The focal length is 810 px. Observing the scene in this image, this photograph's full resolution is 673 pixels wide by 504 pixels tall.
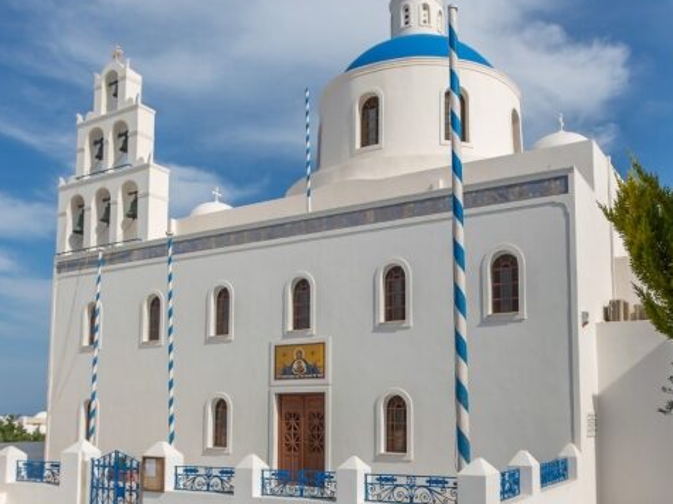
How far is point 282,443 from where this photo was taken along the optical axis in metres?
14.5

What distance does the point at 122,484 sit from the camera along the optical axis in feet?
37.5

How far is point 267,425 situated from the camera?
48.1ft

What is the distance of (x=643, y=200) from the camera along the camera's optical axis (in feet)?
11.4

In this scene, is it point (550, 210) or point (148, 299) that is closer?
point (550, 210)

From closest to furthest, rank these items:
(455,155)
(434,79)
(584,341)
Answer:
(455,155) → (584,341) → (434,79)

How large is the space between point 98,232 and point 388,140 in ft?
22.9

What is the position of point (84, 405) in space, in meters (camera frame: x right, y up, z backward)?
(-5.50, -3.33, -17.94)

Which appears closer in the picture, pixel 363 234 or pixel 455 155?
pixel 455 155

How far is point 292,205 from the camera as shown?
53.6 feet

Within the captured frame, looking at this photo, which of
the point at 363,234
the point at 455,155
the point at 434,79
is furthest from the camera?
the point at 434,79

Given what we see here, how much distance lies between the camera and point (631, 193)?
11.5 ft

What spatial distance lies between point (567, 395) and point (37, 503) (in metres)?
7.94

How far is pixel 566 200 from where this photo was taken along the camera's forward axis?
12130mm

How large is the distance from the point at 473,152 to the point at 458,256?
6993mm

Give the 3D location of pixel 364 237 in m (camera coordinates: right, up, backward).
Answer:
(0.49, 0.27, -14.03)

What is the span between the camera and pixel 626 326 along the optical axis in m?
12.4

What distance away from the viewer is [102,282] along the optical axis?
18236 millimetres

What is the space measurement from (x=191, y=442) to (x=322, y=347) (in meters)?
3.53

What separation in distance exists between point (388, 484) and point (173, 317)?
8316 millimetres

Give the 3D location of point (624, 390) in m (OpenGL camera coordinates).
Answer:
(4.33, -2.06, -12.23)

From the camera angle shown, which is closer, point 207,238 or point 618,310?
point 618,310

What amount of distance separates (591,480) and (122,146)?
12.0m
